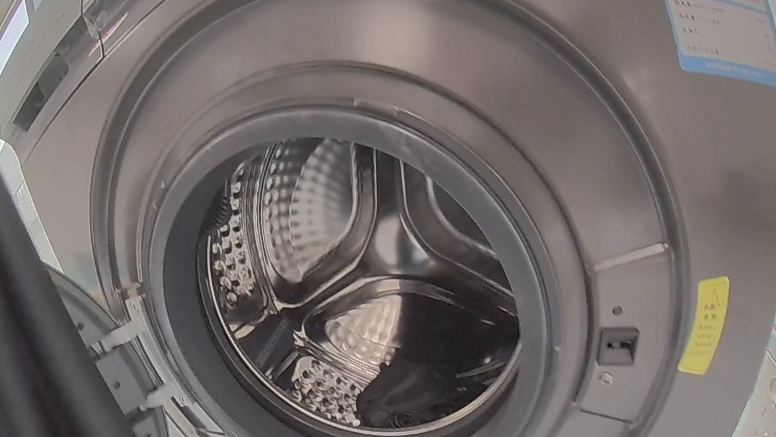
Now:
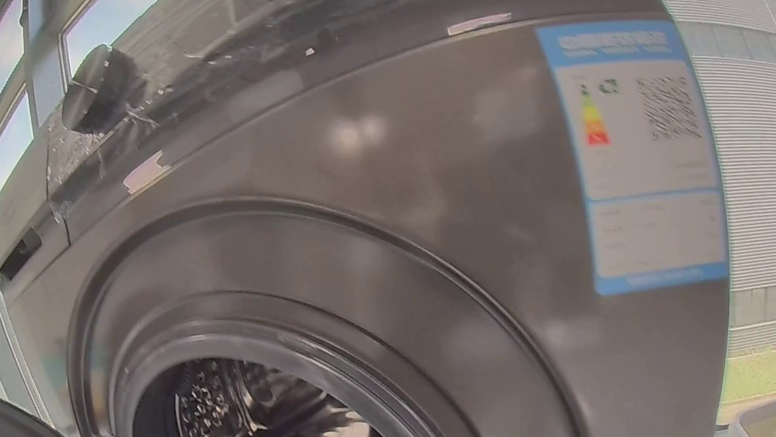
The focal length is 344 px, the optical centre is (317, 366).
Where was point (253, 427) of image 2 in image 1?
[278, 306]
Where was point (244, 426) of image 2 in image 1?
[268, 304]
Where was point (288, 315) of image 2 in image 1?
[360, 85]
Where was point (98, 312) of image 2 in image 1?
[129, 131]
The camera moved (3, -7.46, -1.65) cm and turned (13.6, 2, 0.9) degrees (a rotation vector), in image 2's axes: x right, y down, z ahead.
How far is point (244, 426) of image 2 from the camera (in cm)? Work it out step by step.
Match in image 1: (268, 304)
Lens distortion: small
Corrected for the turn = (268, 304) rotated by (-13.6, -2, -0.9) degrees = (256, 387)
Parallax in y = 387 - 426 = -39 px
Pixels from centre = 387 - 366 = 21 px
Depth = (focal length × move down - pixels from centre × move ahead) / parallax = (344 × (-7.46) - 21 × (-1.65)) / (-39) = (-2566.24 - (-34.65)) / (-39) = -2531.59 / (-39) = 64.9 cm
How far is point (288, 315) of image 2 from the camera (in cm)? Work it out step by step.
Match in image 1: (360, 85)
Lens distortion: too large to triangulate
Estimated depth ≈ 18.6 cm
